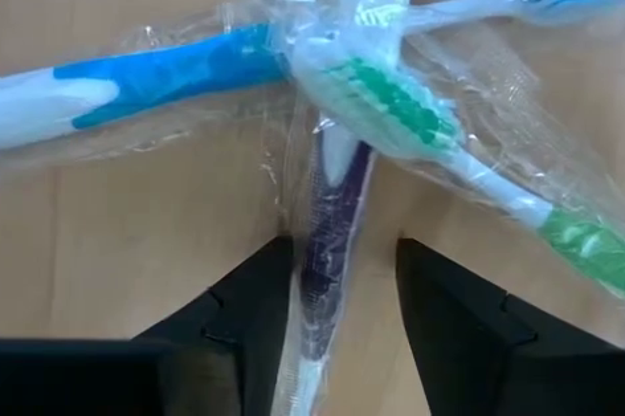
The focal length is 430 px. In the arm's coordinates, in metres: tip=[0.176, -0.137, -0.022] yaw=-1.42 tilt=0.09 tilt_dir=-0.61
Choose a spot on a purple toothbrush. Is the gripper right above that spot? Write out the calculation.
Purple toothbrush: pixel (330, 198)
Going straight down, the gripper lands at: (341, 256)
Offset right in the image ≈ -0.005 m
Offset up in the image ≈ 0.020 m
Image right, in the arm's axes = (cos(yaw), sin(yaw)) = (cos(-1.42), sin(-1.42)) = (0.150, -0.989)
Image up, in the arm's axes = (-sin(yaw), cos(yaw)) = (0.989, 0.150)
Move = offset right × image right + offset up × image up = -0.005 × (0.150, -0.989) + 0.020 × (0.989, 0.150) = (0.019, 0.008) m
New position = tip + move = (0.176, -0.137) + (0.019, 0.008) = (0.195, -0.129) m
Distance to move = √(0.019² + 0.008²) = 0.021 m
Lined up (within 0.02 m)? 0.021 ≥ 0.02, so no
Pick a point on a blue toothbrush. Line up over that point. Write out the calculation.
Blue toothbrush: pixel (139, 78)
Going straight down, the gripper lands at: (341, 256)
Offset right in the image ≈ -0.042 m
Offset up in the image ≈ 0.045 m
Image right, in the arm's axes = (cos(yaw), sin(yaw)) = (cos(-1.42), sin(-1.42)) = (0.150, -0.989)
Image up, in the arm's axes = (-sin(yaw), cos(yaw)) = (0.989, 0.150)
Move = offset right × image right + offset up × image up = -0.042 × (0.150, -0.989) + 0.045 × (0.989, 0.150) = (0.038, 0.048) m
New position = tip + move = (0.176, -0.137) + (0.038, 0.048) = (0.214, -0.089) m
Distance to move = √(0.038² + 0.048²) = 0.061 m
Lined up already (within 0.02 m)? 0.061 ≥ 0.02, so no
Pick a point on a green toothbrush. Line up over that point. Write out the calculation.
Green toothbrush: pixel (405, 111)
Going straight down, the gripper lands at: (341, 256)
Offset right in the image ≈ 0.008 m
Offset up in the image ≈ 0.038 m
Image right, in the arm's axes = (cos(yaw), sin(yaw)) = (cos(-1.42), sin(-1.42)) = (0.150, -0.989)
Image up, in the arm's axes = (-sin(yaw), cos(yaw)) = (0.989, 0.150)
Move = offset right × image right + offset up × image up = 0.008 × (0.150, -0.989) + 0.038 × (0.989, 0.150) = (0.039, -0.002) m
New position = tip + move = (0.176, -0.137) + (0.039, -0.002) = (0.215, -0.139) m
Distance to move = √(0.039² + (-0.002)²) = 0.039 m
Lined up already (within 0.02 m)? 0.039 ≥ 0.02, so no
